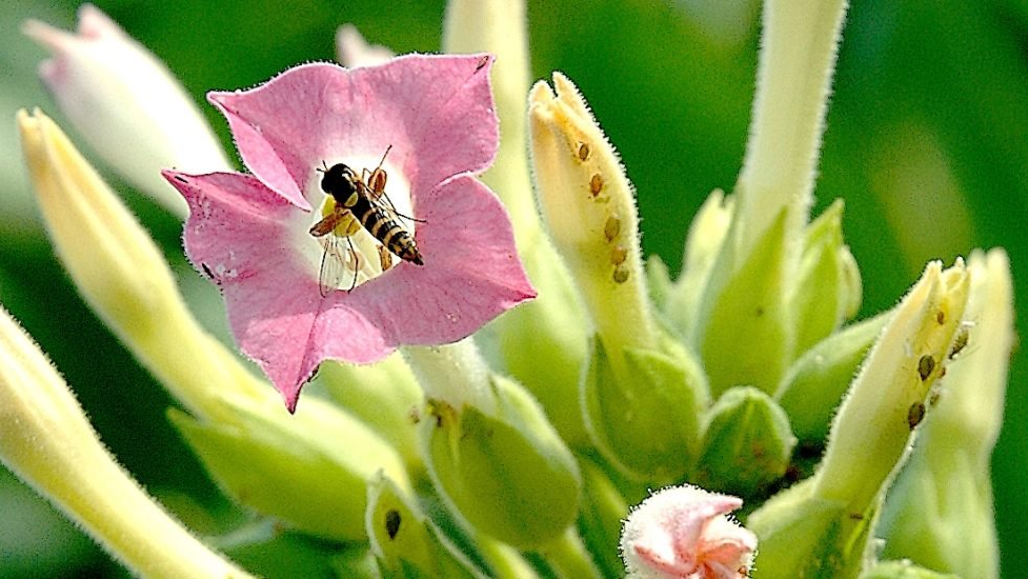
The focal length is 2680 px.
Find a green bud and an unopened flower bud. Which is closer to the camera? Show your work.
Green bud: at (891, 388), depth ≈ 19.0 cm
Unopened flower bud: at (125, 273), depth ≈ 22.2 cm
Comparison: 19.0 < 22.2
Answer: green bud
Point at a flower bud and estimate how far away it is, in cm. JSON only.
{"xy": [613, 292], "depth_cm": 20.4}
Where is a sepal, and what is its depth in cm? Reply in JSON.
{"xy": [291, 461], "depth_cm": 22.2}
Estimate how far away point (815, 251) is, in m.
0.220
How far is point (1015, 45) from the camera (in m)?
0.272
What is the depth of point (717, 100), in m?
0.280
